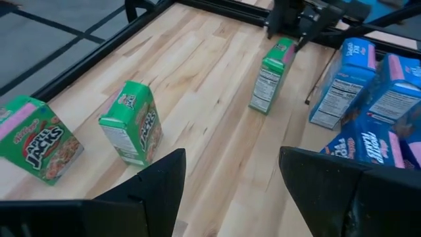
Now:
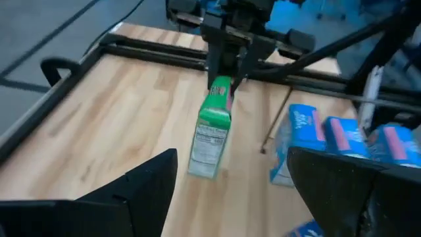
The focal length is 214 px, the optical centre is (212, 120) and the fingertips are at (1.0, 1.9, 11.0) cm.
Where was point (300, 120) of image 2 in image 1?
[353, 50]
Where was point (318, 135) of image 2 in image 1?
[370, 64]
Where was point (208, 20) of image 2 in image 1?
out of view
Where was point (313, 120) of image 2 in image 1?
[368, 51]
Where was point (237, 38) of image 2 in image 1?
out of view
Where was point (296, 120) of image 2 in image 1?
[348, 49]
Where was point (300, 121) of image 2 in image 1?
[352, 50]
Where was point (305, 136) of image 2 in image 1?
[355, 62]
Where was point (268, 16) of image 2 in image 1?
out of view
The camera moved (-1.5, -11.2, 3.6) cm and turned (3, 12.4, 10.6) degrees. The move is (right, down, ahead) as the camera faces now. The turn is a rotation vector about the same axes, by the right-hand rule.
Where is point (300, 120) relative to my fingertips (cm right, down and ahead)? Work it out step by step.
In image 1: (353, 50)
Lens distortion: small
Without the rotation = (353, 50) rotated by (-3, -12.4, -10.6) degrees = (281, 51)
Shift in y = 51 - 120 = -69 px
Pixels from centre = 51 - 120 = -69 px
Depth = (focal length * move down - pixels from centre * move ahead) / shift = (214 * (-11.2) - (-69) * 3.6) / (-69) = (-2396.8 - (-248.4)) / (-69) = -2148.4 / (-69) = 31.1 cm
Right of the camera: about 13.0 cm
Down from the camera: about 0.1 cm
From the fingertips = (right, down, depth) - fingertips = (13.0, 0.1, 31.1) - (1.0, 1.9, 11.0) = (12.0, -1.8, 20.1) cm
Between the fingers? no
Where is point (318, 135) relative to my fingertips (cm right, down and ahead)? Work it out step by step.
In image 1: (370, 64)
Lens distortion: small
Without the rotation = (370, 64) rotated by (-3, -12.4, -10.6) degrees = (296, 61)
Shift in y = 61 - 135 = -74 px
Pixels from centre = 61 - 120 = -59 px
Depth = (focal length * move down - pixels from centre * move ahead) / shift = (214 * (-11.2) - (-59) * 3.6) / (-74) = (-2396.8 - (-212.4)) / (-74) = -2184.4 / (-74) = 29.5 cm
Right of the camera: about 14.8 cm
Down from the camera: about 2.2 cm
From the fingertips = (right, down, depth) - fingertips = (14.8, 2.2, 29.5) - (1.0, 1.9, 11.0) = (13.8, 0.3, 18.5) cm
Between the fingers? no
